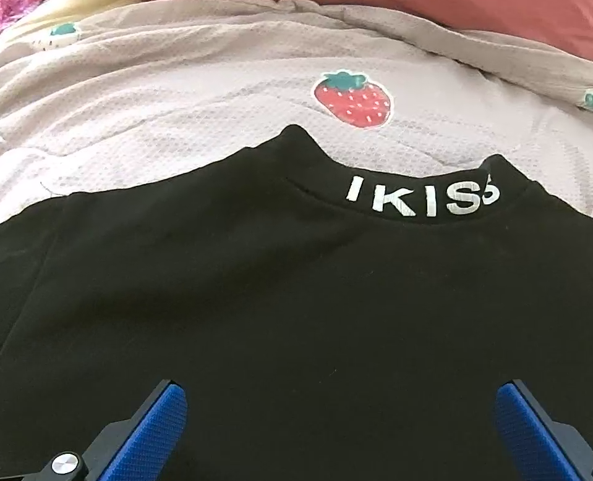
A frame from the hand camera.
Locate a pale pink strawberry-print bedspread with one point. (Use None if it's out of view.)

(191, 92)

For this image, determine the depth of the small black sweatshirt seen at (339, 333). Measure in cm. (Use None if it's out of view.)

~14.6 centimeters.

